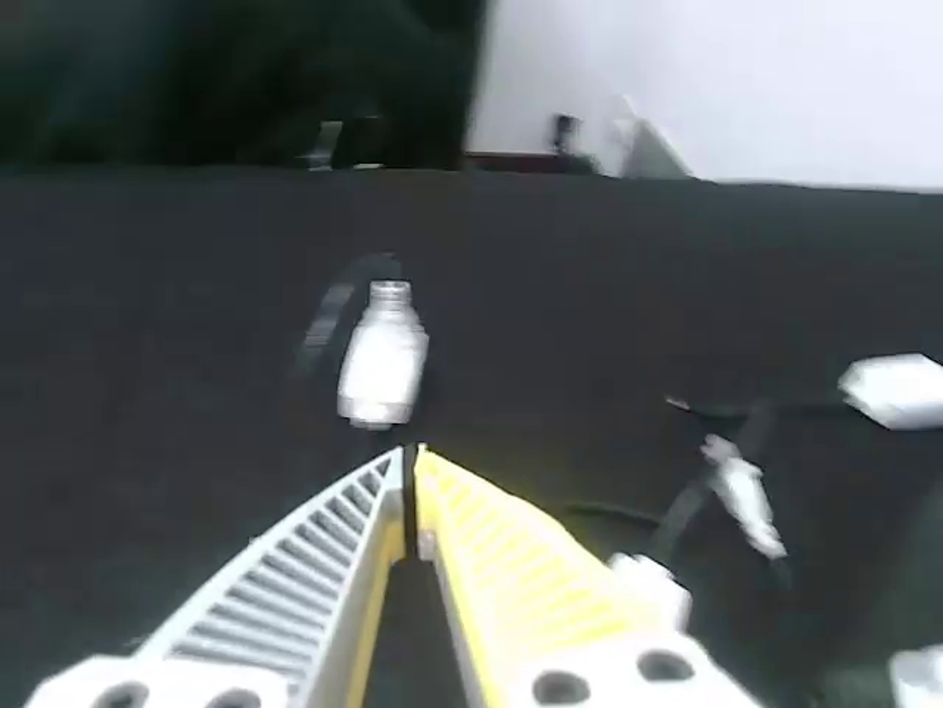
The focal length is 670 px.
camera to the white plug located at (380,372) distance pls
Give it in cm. 31.2 cm, roughly.
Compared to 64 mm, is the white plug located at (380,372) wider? No
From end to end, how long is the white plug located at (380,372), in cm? It's about 6.9 cm long.
